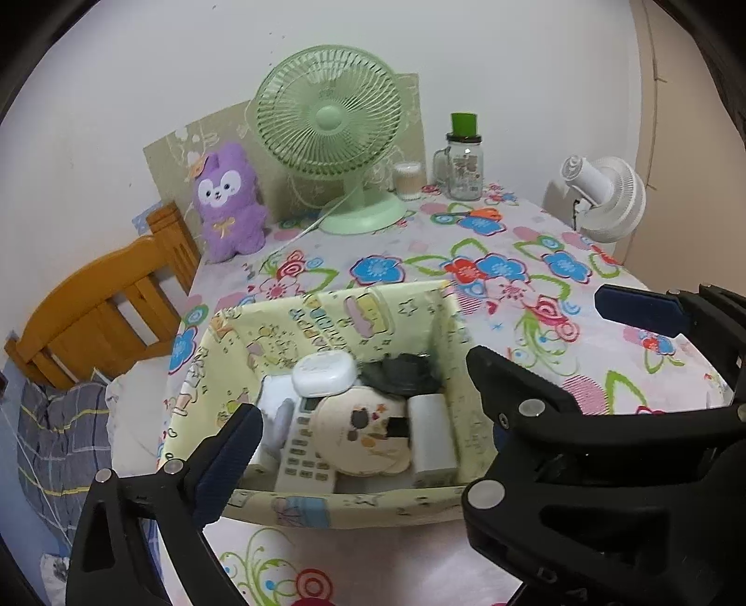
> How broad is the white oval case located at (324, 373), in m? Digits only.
0.053
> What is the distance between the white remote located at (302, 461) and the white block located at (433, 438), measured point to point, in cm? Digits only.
9.8
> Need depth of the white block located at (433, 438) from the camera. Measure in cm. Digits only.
17.0
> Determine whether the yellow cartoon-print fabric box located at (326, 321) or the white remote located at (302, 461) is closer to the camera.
white remote
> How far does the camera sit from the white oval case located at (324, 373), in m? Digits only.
0.213
